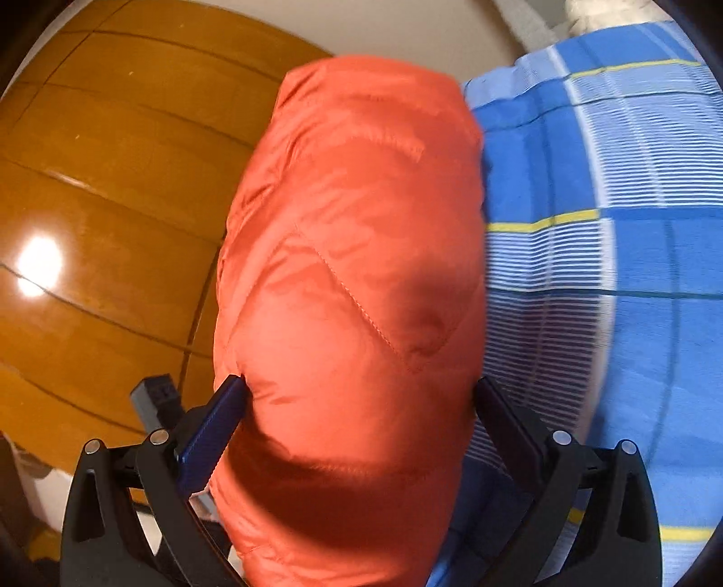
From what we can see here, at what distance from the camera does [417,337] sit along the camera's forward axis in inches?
4.12

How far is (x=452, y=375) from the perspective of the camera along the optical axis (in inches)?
4.26

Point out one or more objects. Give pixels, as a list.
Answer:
- shiny wooden floor (100, 203)
- jacket (357, 271)
- bed sheet (610, 226)

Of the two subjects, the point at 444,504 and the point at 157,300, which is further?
the point at 157,300

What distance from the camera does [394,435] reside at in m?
0.10

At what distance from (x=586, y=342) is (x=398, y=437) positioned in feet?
0.34

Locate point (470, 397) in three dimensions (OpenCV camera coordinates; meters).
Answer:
(0.048, 0.042, 0.113)

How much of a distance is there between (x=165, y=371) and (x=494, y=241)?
1051 millimetres

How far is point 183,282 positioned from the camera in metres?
0.83

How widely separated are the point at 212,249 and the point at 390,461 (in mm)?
992

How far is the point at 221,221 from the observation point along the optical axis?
89.4cm

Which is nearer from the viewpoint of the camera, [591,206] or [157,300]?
[591,206]

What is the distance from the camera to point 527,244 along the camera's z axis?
0.498 feet

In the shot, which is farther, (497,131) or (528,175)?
(497,131)

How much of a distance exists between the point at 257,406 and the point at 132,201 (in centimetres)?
105.0

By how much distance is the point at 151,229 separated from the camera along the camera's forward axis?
0.75 metres

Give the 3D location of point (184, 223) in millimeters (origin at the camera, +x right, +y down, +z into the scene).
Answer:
(-627, -282, 821)

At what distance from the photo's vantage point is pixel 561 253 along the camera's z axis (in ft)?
0.43
